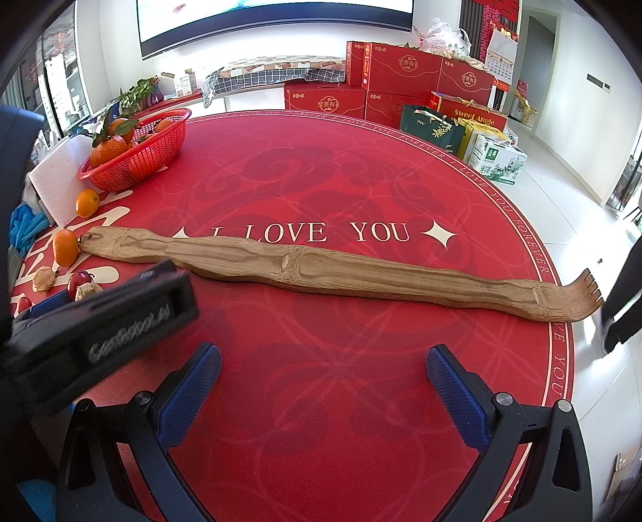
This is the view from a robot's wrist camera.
is the camera less than 40 centimeters away from the spot at pixel column 220, row 226
Yes
is the camera less than 200 centimeters away from the spot at pixel column 346, row 64
Yes
is the camera less than 8.4 centimeters away from the spot at pixel column 283, row 275
No
is the camera less than 60 centimeters away from the spot at pixel column 292, row 85
No
is the camera less than 13 centimeters away from the spot at pixel column 288, row 190
No
